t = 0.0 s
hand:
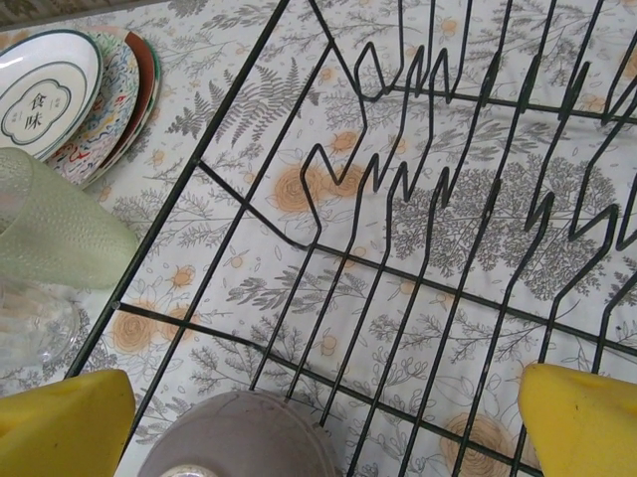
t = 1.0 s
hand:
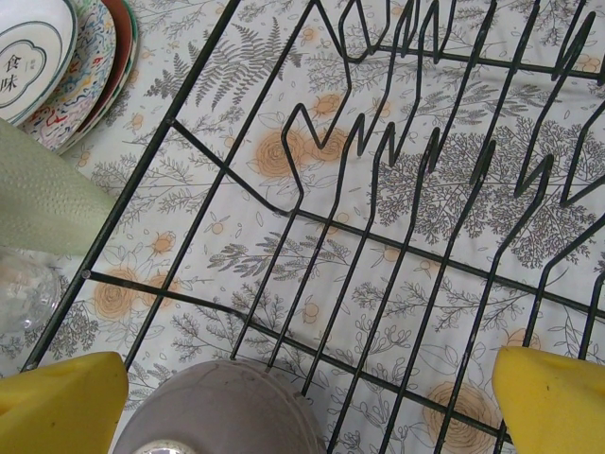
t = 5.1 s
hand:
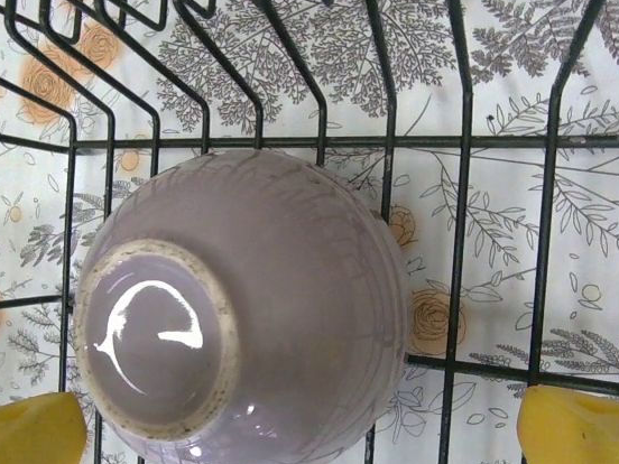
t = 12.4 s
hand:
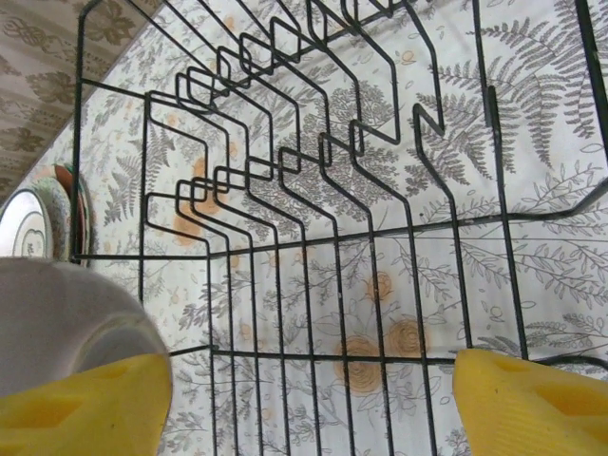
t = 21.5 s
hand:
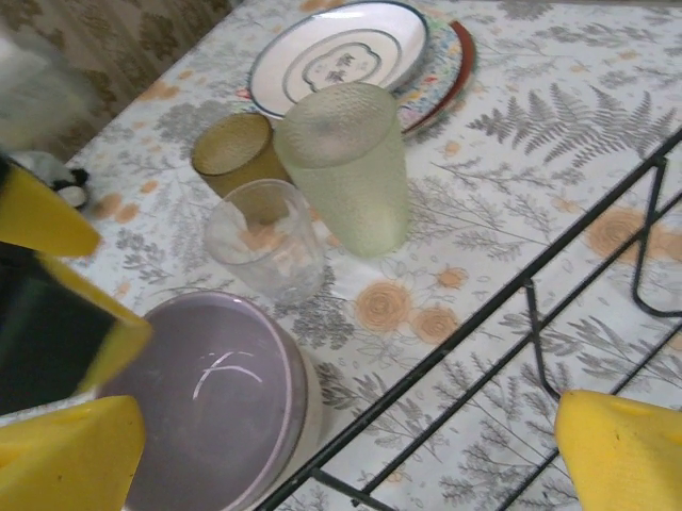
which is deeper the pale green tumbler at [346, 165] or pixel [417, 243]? pixel [417, 243]
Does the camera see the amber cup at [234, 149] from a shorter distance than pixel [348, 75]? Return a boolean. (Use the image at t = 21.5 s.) true
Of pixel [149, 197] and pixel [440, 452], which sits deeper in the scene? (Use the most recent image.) pixel [149, 197]
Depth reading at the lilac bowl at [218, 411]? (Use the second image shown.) 16.9 centimeters
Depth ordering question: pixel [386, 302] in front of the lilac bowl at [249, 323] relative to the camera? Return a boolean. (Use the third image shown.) false
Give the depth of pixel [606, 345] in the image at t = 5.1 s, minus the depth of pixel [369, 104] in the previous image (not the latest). -11.9 centimeters
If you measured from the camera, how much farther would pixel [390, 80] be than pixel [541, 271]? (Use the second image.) 6.9 centimeters
